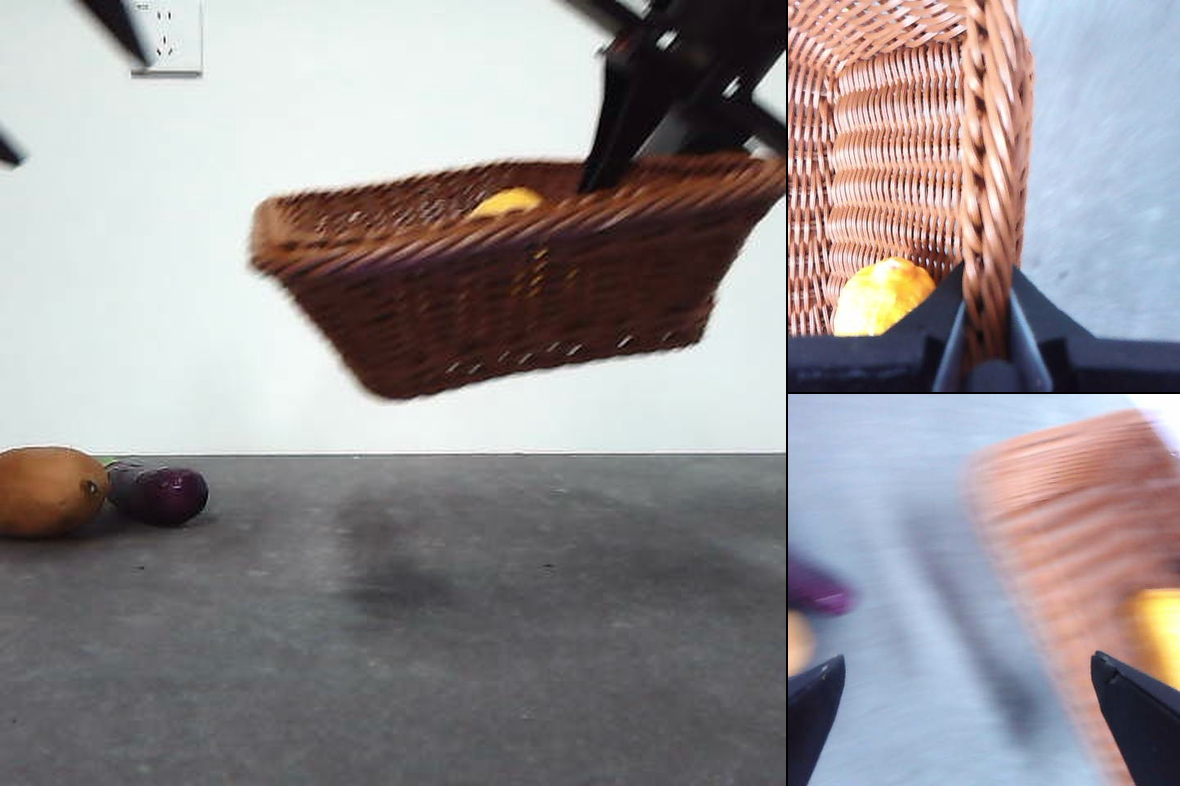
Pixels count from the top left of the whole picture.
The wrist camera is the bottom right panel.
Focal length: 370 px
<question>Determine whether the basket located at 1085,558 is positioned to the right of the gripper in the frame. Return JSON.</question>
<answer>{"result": true}</answer>
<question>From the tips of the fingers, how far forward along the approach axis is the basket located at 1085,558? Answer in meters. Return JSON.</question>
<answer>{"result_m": 0.265}</answer>
